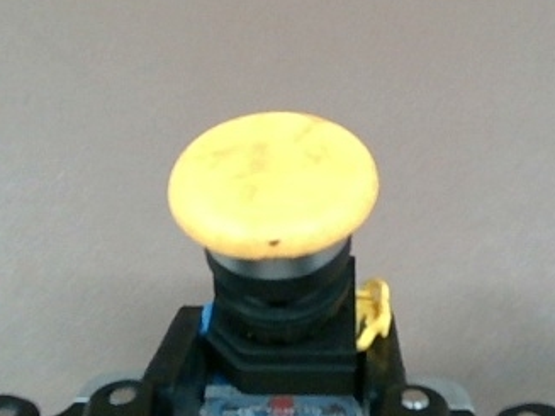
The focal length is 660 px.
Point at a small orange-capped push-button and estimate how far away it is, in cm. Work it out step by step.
Location: (274, 184)
Edge pixels: (168, 186), (377, 186)
Apparent size = 377 − 168 = 209 px
Real size ≈ 3.8 cm
Distance = focal length × real size / apparent size = 660 × 3.8 / 209 = 12.0 cm
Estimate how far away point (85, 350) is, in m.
0.233
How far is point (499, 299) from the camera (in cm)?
23.3
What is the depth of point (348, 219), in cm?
11.4
